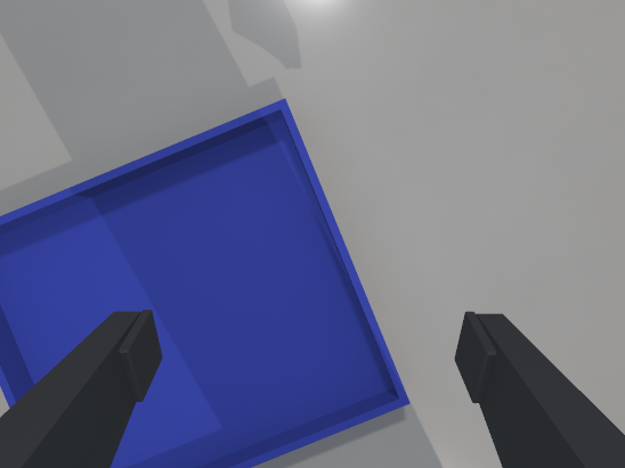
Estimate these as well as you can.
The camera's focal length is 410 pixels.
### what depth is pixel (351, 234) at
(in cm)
23.3

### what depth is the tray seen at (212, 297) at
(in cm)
23.0

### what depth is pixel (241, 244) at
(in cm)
23.0

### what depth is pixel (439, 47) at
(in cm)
23.3

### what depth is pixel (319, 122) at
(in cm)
23.3

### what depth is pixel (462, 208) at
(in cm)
23.2

